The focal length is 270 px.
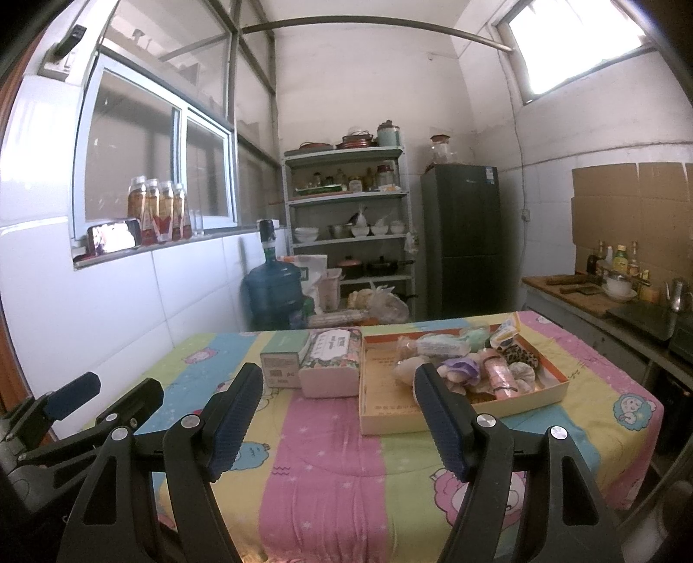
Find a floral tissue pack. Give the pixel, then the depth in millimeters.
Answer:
(331,364), 361 millimeters

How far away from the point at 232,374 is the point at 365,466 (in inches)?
12.47

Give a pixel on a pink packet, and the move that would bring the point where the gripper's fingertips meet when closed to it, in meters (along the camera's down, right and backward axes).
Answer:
(498, 375), offset (0.067, 0.207, -0.168)

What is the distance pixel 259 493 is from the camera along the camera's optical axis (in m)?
0.210

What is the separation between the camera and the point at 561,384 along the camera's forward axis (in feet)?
0.819

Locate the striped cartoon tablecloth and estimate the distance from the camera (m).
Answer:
(321, 459), 0.258 m

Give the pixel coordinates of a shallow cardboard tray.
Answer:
(381, 412)

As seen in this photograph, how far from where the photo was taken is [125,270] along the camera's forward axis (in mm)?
454

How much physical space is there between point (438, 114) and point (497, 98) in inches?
25.86

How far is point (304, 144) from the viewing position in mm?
1926

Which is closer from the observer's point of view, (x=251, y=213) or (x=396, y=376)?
(x=396, y=376)

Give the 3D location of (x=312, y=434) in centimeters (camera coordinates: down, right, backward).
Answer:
(17.1, -3.6, -30.0)

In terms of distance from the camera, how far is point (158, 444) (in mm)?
66

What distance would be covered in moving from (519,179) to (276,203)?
6.609 feet

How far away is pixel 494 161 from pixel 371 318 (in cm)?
195.5

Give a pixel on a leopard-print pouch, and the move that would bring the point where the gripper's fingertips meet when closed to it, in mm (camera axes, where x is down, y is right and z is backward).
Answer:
[522, 356], offset (57, 280, -208)

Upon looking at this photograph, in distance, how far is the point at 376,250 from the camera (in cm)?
233.0

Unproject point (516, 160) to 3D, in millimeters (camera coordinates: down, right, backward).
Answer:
(-1088, 1404, -1600)

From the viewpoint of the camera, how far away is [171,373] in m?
0.460

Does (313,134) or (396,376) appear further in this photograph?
(313,134)

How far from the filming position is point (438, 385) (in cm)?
9.5

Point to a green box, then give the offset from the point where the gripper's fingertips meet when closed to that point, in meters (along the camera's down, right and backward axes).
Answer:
(282, 360), offset (0.060, -0.090, -0.262)

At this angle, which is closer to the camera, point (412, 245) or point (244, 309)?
point (244, 309)
